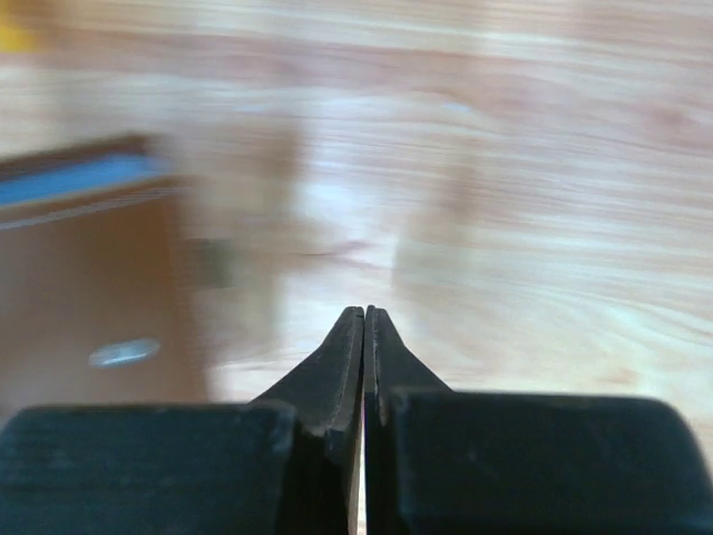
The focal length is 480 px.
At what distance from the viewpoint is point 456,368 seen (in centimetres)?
18.3

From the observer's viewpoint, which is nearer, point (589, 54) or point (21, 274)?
point (21, 274)

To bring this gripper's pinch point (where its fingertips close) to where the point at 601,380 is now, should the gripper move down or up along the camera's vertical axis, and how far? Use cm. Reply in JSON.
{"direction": "down", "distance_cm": 2.4}

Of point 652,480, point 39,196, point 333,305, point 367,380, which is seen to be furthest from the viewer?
point 333,305

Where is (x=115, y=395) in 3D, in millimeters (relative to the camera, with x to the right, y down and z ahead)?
(-72, 38, 143)

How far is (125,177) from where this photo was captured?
0.117 meters

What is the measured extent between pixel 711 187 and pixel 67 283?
0.600 ft

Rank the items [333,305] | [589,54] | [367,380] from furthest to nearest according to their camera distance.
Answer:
[333,305] > [589,54] > [367,380]

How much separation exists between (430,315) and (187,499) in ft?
0.497

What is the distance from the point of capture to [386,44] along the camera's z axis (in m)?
0.146

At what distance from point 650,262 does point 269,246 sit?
132mm

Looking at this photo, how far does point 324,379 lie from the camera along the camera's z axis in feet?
0.294

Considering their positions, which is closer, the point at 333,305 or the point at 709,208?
the point at 709,208

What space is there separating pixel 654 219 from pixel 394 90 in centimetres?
9.1

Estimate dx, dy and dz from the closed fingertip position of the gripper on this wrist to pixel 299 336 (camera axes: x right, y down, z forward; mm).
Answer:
(-19, 10, 43)

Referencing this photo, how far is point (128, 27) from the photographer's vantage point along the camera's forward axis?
162 mm

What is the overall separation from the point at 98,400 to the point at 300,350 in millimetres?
76

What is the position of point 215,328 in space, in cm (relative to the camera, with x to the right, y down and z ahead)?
(-5.9, 2.5, 20.0)

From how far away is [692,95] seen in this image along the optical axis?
5.27 inches

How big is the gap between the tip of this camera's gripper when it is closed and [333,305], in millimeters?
35

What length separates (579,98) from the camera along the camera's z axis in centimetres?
14.0

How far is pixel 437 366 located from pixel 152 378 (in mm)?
101

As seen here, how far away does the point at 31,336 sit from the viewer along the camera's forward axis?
12.3cm

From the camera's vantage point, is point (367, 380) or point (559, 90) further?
point (559, 90)

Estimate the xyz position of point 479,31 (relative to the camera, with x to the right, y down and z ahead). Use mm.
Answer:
(36, -70, 140)

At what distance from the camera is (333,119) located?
0.158 meters

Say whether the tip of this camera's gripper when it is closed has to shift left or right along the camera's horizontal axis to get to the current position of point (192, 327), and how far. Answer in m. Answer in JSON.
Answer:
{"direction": "left", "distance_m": 0.046}
